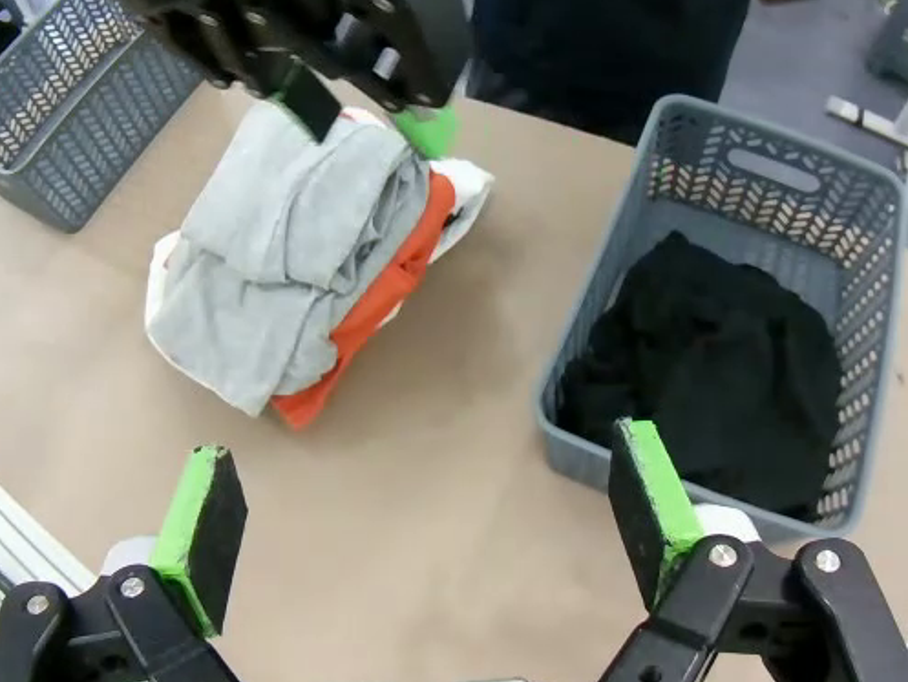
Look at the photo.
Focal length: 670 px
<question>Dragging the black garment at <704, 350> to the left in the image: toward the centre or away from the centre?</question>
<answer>toward the centre</answer>
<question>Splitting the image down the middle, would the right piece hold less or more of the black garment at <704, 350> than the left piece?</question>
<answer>more</answer>
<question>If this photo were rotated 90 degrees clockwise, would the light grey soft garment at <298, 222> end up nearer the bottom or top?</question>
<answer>top</answer>
